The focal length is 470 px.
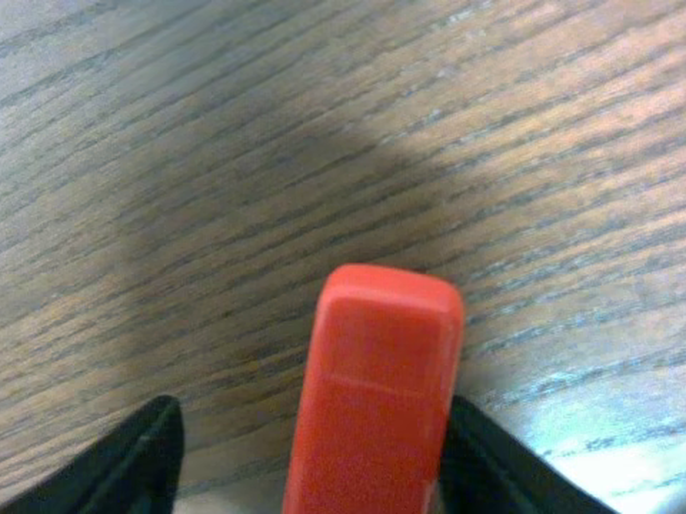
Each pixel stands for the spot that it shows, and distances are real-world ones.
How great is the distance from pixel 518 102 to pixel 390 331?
0.065m

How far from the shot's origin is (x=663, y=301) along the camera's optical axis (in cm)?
9.6

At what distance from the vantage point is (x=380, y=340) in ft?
0.209

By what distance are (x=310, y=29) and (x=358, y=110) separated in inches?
0.91

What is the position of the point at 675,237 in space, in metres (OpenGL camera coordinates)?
(0.065, 0.004, -0.096)

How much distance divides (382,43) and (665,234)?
71 mm

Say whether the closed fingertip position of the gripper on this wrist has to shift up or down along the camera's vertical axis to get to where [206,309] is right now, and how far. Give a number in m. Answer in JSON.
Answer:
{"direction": "up", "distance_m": 0.021}

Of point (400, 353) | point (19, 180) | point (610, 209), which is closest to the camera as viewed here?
point (400, 353)

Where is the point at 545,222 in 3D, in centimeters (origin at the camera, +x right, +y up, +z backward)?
(4.2, 0.7, -10.0)

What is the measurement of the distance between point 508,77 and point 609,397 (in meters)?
0.069

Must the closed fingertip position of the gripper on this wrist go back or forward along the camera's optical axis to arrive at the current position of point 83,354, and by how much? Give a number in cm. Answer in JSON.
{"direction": "forward", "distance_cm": 2.0}

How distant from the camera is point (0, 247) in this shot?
0.120m

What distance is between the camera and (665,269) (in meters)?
0.096

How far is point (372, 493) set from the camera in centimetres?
6.6

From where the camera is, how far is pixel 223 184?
111mm

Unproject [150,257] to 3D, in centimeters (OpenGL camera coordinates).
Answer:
(-4.8, 0.0, -11.3)

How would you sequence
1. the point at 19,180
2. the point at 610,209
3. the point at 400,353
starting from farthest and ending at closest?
the point at 19,180 > the point at 610,209 > the point at 400,353

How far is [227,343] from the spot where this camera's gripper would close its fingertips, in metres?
0.027

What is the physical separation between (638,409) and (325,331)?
0.232 feet

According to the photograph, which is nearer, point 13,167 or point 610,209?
point 610,209

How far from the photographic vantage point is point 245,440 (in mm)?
108

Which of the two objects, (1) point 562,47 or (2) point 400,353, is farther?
(1) point 562,47

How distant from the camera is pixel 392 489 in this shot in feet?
0.214

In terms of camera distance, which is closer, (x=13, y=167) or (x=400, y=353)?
(x=400, y=353)

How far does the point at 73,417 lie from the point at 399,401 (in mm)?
96

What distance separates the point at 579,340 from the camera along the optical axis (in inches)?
3.86

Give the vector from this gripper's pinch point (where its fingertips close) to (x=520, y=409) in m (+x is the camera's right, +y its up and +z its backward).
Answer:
(0.045, 0.002, -0.005)
